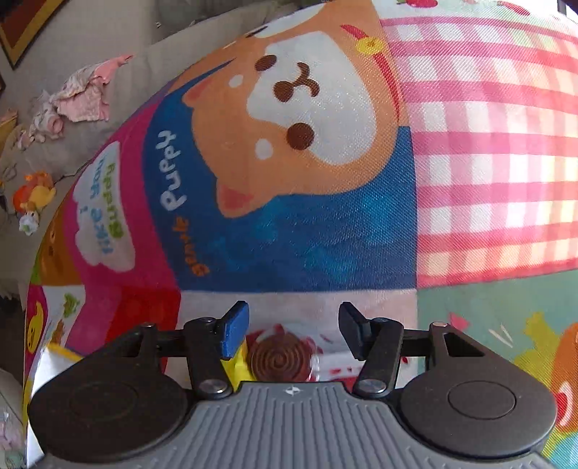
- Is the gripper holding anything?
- No, its black fingers are open and don't appear to be gripping anything.
- What distance is there between the brown spiral lollipop at 279,360 and the spot at 327,314 (mm)? Use a full sentence.
- Going straight from the brown spiral lollipop at 279,360 to the spot at 327,314 covers 46 mm.
- which one is more distant the spot at 387,127 or the colourful cartoon play mat at 324,235
Use a full sentence.
- Between the colourful cartoon play mat at 324,235 and the spot at 387,127, the one that lies farther from the camera is the colourful cartoon play mat at 324,235.
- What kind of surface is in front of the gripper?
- A colourful mat with cartoon prints.
- Quick one: depth of the spot at 236,368 (mm)? Use a full sentence.
- The picture puts the spot at 236,368 at a depth of 167 mm.
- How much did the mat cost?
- Can't tell from the photo.
- What is the true 3D distance from the colourful cartoon play mat at 324,235 to the spot at 236,368 (mm)? Use a full sentence.
- The Euclidean distance from the colourful cartoon play mat at 324,235 to the spot at 236,368 measures 108 mm.
